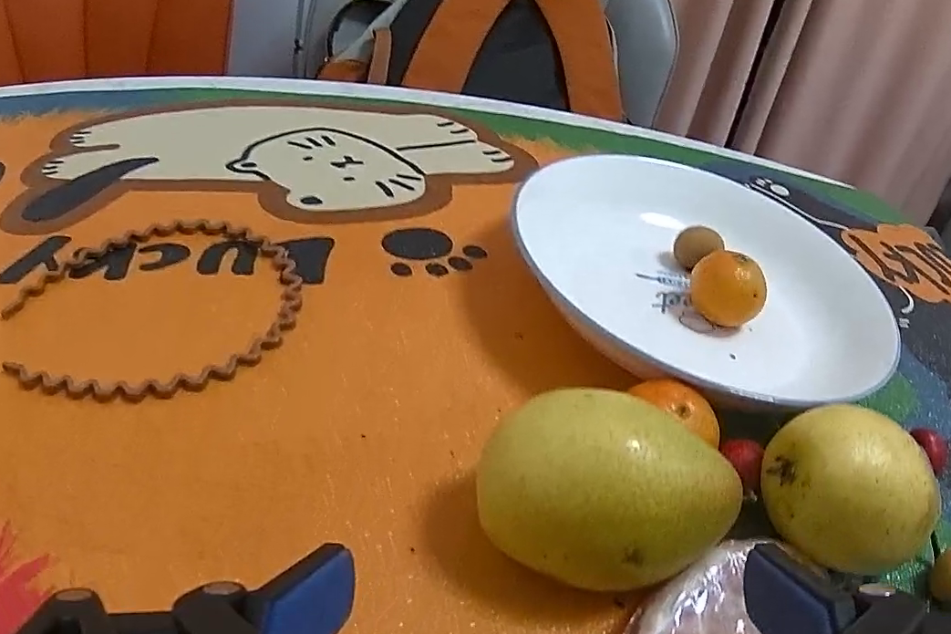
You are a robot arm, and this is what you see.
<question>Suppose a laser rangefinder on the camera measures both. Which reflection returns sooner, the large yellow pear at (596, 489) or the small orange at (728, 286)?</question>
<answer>the large yellow pear</answer>
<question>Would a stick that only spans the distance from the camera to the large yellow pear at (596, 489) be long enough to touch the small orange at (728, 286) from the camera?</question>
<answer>no</answer>
